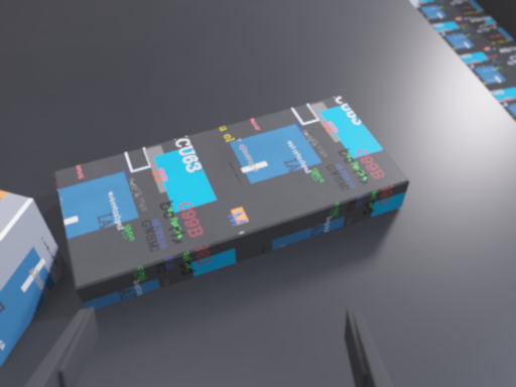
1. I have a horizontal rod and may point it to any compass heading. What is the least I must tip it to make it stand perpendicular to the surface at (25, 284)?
0°
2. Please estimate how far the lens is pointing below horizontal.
49°
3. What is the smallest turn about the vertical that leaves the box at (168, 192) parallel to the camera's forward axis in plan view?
68°
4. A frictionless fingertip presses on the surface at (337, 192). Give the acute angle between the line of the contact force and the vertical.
0°
